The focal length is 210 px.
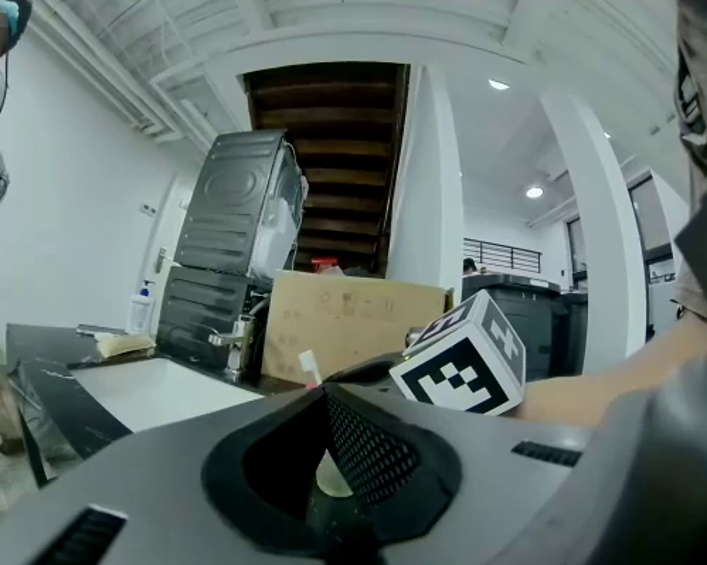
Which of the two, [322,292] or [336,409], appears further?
[322,292]

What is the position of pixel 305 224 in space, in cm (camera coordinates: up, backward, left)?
(65.3, -229.7, 53.3)

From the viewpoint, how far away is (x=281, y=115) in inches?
57.81

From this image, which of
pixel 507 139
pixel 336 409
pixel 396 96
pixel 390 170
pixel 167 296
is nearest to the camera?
pixel 336 409

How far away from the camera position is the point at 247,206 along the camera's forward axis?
920 millimetres

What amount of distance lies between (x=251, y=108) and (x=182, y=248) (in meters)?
1.380

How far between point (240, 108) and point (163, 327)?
6.149ft

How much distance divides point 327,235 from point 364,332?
2.022m

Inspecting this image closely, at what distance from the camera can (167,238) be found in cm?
206.6

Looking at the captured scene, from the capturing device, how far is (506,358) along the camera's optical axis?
0.379ft

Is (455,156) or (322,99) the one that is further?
(322,99)

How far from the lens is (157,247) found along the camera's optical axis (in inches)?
76.04

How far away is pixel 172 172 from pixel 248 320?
2.749m

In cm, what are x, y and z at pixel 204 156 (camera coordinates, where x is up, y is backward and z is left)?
(170.8, -220.2, 196.2)

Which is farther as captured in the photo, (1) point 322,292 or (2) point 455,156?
(2) point 455,156

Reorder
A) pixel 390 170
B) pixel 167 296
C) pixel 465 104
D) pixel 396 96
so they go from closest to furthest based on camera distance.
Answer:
pixel 167 296 < pixel 396 96 < pixel 390 170 < pixel 465 104

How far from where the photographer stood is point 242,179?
939 mm

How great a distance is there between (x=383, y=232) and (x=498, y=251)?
208.90 inches

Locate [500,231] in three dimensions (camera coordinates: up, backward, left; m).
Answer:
(1.464, -5.670, -4.370)

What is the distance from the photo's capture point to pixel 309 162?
1.802m

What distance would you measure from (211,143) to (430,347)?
2.740 metres

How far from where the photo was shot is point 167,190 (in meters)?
1.908

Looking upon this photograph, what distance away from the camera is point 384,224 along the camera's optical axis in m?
2.121
